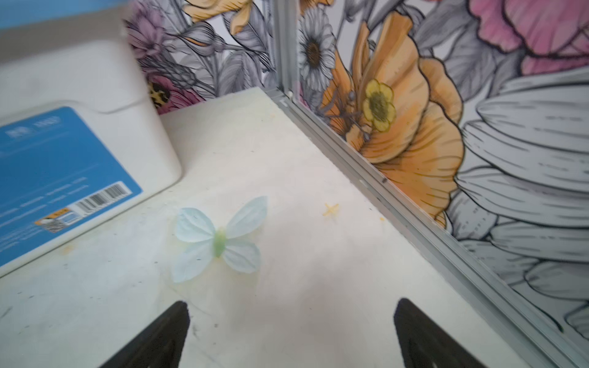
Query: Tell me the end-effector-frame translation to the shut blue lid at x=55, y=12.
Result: Left by 13.2 cm, up by 12.0 cm, forward by 8.2 cm
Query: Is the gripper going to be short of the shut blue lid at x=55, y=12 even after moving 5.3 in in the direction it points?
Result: No
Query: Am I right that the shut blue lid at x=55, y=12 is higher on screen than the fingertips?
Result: Yes
